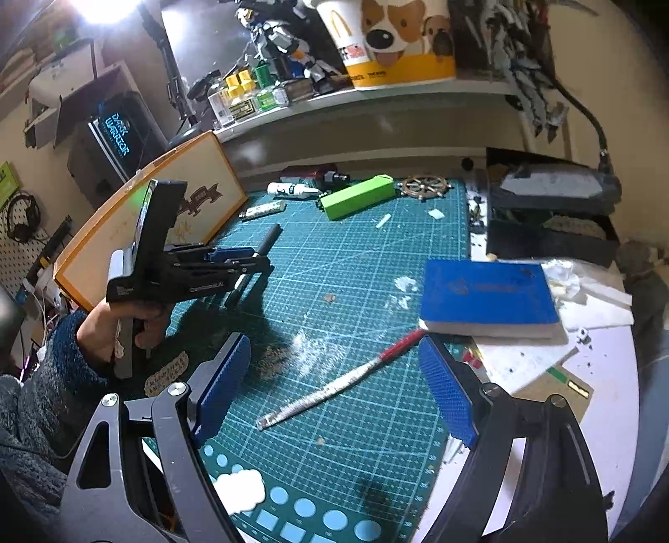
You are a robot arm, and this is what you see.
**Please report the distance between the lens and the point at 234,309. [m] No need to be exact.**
0.27 m

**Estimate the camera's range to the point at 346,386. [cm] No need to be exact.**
18 cm

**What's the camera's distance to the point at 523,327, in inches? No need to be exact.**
6 in

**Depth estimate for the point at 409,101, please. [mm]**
324 mm

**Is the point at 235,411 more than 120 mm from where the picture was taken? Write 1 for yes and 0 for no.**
1

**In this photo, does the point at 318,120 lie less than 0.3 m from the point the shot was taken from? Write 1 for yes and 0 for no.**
0

